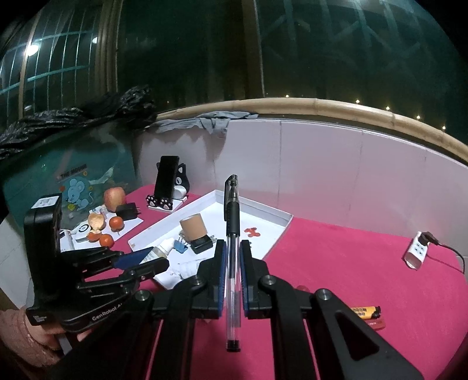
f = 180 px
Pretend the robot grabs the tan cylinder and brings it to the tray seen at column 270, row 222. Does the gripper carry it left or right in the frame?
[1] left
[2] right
2
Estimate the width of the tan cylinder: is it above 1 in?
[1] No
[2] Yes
2
